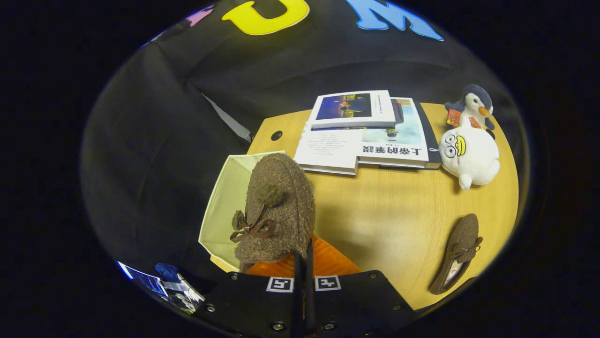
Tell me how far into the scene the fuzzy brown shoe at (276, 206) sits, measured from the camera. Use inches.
The estimated depth of the fuzzy brown shoe at (276, 206) from the camera is 5 inches.
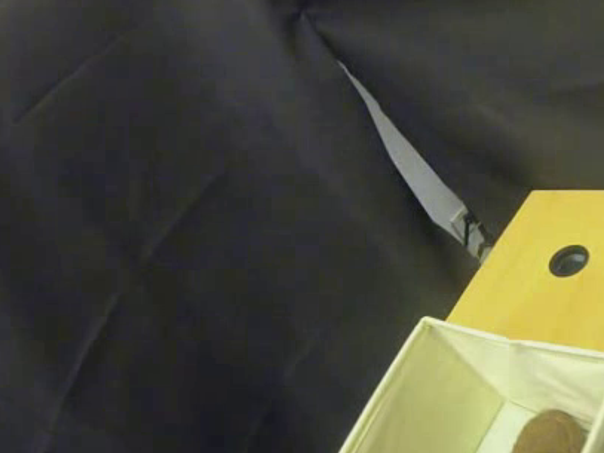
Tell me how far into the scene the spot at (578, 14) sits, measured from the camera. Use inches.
The estimated depth of the spot at (578, 14) from the camera is 20 inches.
